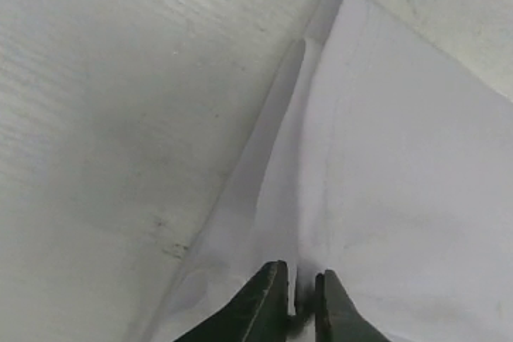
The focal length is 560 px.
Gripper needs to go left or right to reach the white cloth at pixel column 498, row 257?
right
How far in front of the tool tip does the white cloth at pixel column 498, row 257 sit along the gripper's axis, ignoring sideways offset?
7.3 cm
